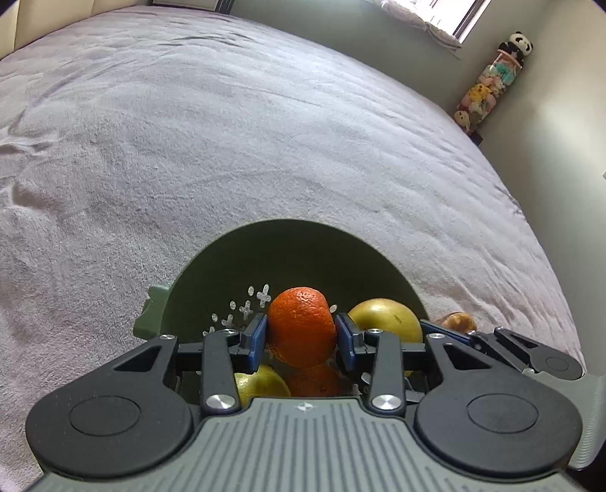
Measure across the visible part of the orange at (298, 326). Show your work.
Real size ≈ 4.2 cm
Edge pixels: (288, 289), (310, 366)
Size in the image = √((310 - 288)² + (366 - 289)²) = 80 px
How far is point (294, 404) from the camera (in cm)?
6.3
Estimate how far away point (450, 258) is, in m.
0.426
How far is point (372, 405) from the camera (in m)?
0.062
